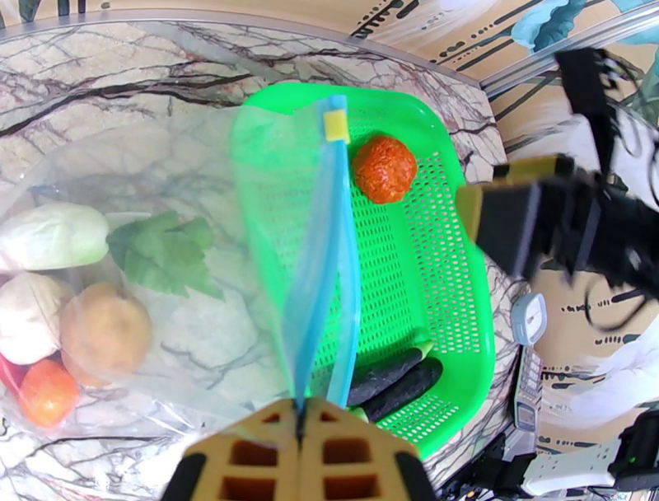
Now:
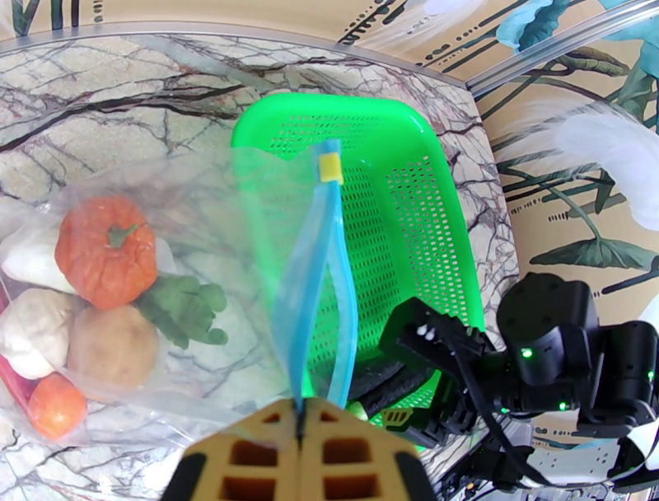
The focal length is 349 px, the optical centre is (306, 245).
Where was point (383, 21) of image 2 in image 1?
[397, 15]
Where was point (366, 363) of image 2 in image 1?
[370, 368]
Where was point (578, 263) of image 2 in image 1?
[587, 270]
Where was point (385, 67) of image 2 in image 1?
[398, 62]
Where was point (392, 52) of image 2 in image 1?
[406, 47]
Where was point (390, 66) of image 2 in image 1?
[403, 61]
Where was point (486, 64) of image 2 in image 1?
[501, 64]
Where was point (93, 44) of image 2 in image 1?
[99, 30]
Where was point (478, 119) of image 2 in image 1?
[491, 120]
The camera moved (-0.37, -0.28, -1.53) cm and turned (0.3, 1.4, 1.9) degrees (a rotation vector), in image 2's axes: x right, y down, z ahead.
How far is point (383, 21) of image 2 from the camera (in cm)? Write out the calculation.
In image 1: (397, 15)
Lens distortion: too large to triangulate
Estimated depth ≈ 43.9 cm
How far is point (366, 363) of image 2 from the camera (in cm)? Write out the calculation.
In image 1: (370, 368)
Lens distortion: too large to triangulate
Estimated depth ≈ 38.6 cm
